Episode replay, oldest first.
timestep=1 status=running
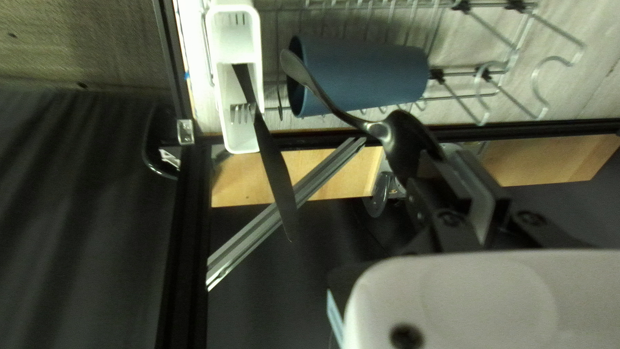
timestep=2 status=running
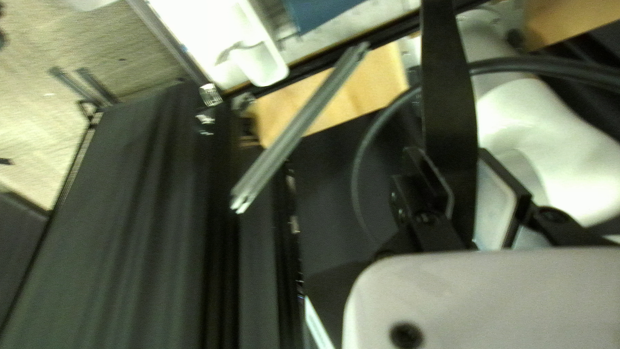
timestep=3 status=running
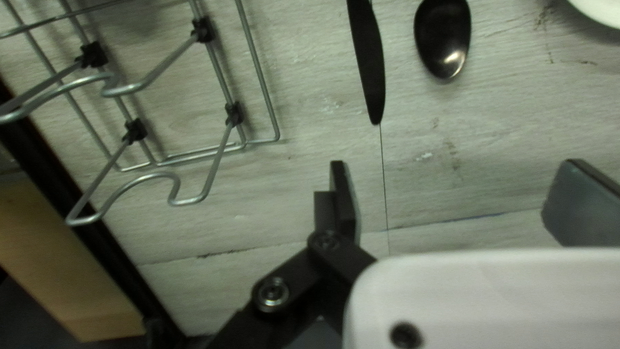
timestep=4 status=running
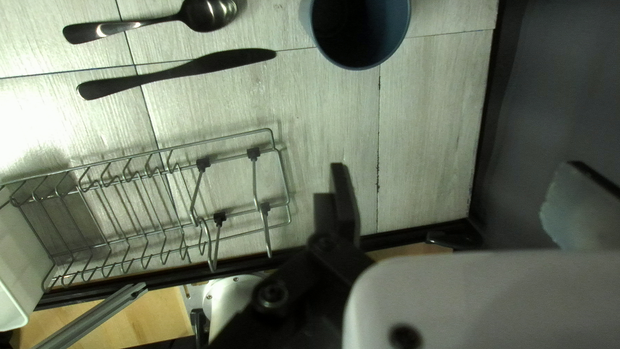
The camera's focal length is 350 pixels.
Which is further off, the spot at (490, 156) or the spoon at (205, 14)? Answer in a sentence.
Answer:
I'd go with the spot at (490, 156).
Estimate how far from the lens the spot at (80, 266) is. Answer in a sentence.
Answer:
The depth is 520 millimetres.
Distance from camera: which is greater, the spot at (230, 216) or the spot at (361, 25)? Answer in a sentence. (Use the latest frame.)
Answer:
I'd go with the spot at (230, 216).
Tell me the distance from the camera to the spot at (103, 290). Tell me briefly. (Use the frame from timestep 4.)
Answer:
531 millimetres or so.
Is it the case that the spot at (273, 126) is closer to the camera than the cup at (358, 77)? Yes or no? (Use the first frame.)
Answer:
No
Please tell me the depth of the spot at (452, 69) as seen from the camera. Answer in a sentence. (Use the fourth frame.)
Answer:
It's 482 millimetres away.
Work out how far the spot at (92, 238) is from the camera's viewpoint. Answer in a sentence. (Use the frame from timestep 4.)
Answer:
I'd say 503 millimetres.
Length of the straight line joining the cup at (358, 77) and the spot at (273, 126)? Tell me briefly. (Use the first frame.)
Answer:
About 171 millimetres apart.
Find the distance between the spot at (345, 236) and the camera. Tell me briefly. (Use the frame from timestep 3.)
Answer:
111 millimetres or so.
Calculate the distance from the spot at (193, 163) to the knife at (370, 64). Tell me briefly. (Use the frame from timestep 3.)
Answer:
About 187 millimetres, straight-line.
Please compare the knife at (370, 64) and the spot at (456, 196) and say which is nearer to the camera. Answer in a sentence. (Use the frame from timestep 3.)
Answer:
The closer one is the knife at (370, 64).
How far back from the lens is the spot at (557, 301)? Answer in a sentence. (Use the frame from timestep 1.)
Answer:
Its depth is about 72 millimetres.
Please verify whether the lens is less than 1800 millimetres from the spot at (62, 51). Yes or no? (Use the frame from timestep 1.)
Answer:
Yes
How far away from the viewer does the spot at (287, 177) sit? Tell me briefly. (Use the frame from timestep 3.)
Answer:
Roughly 347 millimetres.
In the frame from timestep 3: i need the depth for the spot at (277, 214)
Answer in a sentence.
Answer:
I'd estimate 375 millimetres.
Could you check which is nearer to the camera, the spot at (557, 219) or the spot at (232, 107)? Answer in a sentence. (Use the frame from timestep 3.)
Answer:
It's the spot at (557, 219).
